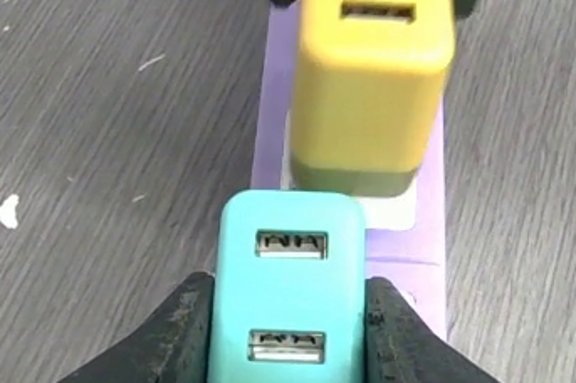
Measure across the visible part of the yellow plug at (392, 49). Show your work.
Physical span ≈ 2.5 cm
Endpoints: (300, 42), (452, 55)
Apparent span = sqrt((452 - 300)^2 + (55 - 42)^2) = 153 px
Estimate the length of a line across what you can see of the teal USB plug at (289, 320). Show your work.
Physical span ≈ 2.5 cm
Endpoints: (212, 317), (363, 323)
Apparent span = sqrt((363 - 212)^2 + (323 - 317)^2) = 151 px
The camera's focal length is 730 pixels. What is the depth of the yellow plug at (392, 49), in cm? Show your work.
Distance = focal length * physical span / apparent span = 730 * 2.5 / 153 = 11.9 cm
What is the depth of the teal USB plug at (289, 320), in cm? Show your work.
Distance = focal length * physical span / apparent span = 730 * 2.5 / 151 = 12.1 cm
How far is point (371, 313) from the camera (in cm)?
12.0
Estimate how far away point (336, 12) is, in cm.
11.9
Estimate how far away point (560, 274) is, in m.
0.205
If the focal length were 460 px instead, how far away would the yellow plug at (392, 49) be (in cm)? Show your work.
Distance = focal length * physical span / apparent span = 460 * 2.5 / 153 = 7.5 cm
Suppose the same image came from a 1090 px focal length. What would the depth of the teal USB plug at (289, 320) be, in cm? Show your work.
Distance = focal length * physical span / apparent span = 1090 * 2.5 / 151 = 18.0 cm
